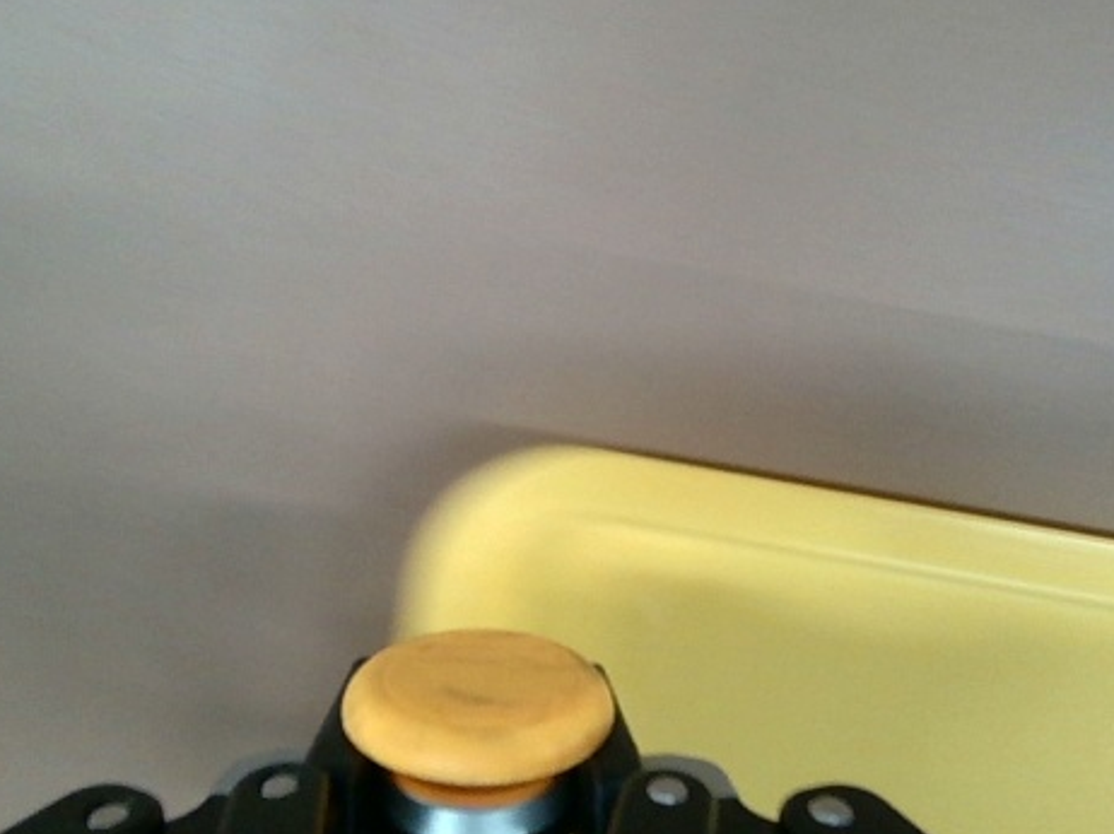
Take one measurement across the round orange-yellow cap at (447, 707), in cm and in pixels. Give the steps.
Physical size: about 3.9 cm
Edge pixels: (342, 696), (611, 725)
Size in pixels = sqrt((611 - 342)^2 + (725 - 696)^2) = 271 px
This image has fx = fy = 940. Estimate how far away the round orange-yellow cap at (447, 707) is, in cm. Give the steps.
Distance from the camera = focal length * physical size / size in pixels = 940 * 3.9 / 271 = 13.5 cm
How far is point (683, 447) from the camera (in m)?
0.227
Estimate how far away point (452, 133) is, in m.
0.217
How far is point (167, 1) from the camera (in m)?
0.215
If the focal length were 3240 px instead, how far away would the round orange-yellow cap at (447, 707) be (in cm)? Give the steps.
Distance from the camera = focal length * physical size / size in pixels = 3240 * 3.9 / 271 = 46.6 cm
